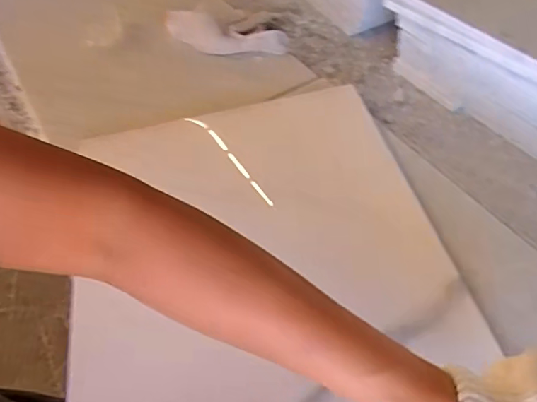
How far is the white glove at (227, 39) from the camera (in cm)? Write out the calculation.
Endpoints: (165, 23), (286, 52)
Actual size ~ 16.6 cm
Size in pixels = sqrt((286 - 165)**2 + (52 - 23)**2) = 124 px
Focal length ~ 510 px
Distance = focal length * actual size / size in pixels = 510 * 16.6 / 124 = 68.3 cm
